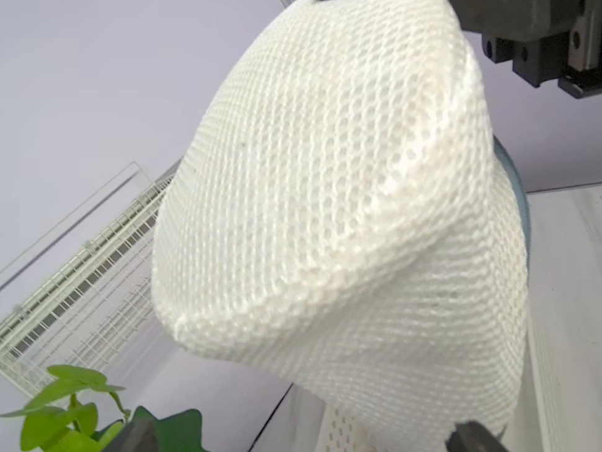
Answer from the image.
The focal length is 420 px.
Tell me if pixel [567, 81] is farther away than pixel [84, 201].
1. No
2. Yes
1. No
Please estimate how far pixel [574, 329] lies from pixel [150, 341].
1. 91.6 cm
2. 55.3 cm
2. 55.3 cm
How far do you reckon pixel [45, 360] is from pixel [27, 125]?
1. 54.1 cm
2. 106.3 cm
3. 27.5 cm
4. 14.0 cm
3. 27.5 cm
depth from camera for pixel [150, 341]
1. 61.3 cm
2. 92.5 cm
1. 61.3 cm
